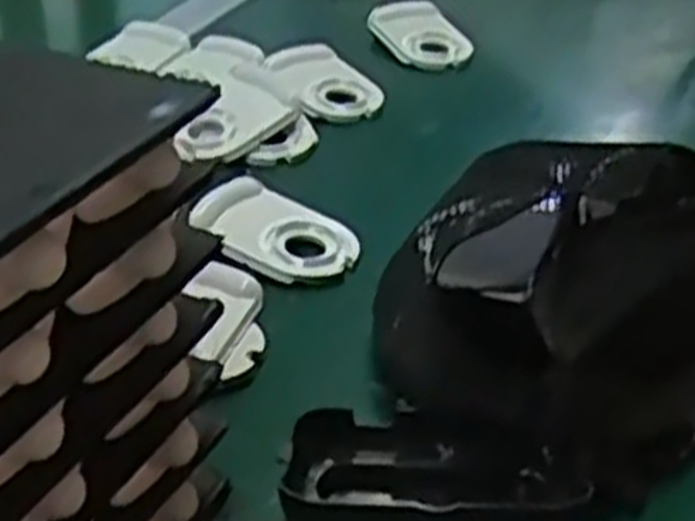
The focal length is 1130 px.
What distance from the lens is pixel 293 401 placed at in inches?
19.37

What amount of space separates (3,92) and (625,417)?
0.263 meters

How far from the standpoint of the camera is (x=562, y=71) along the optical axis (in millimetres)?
1076

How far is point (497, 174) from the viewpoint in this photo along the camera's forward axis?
592mm

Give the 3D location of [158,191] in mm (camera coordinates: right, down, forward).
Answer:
(-58, -21, 348)

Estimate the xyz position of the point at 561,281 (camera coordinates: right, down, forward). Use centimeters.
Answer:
(9.0, 0.9, 47.2)

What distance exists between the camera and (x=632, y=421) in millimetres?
446

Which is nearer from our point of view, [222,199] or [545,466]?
[545,466]

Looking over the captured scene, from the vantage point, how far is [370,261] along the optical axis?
22.58 inches

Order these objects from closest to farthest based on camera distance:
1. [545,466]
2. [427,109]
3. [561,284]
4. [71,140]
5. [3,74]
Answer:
[71,140]
[3,74]
[545,466]
[561,284]
[427,109]

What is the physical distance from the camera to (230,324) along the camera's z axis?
52.3cm

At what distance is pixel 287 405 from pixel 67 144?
0.666 ft

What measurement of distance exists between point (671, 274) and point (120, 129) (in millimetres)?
283

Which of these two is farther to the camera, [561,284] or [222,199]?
[222,199]

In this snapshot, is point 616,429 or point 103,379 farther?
point 616,429

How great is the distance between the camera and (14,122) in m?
0.327

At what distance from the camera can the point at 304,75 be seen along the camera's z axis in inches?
30.40

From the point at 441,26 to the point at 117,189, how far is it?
58.3 cm

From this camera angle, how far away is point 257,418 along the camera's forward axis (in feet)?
1.573

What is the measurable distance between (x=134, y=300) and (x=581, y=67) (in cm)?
77.8

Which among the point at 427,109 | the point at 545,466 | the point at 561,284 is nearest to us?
the point at 545,466

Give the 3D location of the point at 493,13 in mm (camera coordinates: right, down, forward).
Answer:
(143, -242, 1102)

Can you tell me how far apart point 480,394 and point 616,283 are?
0.330 feet
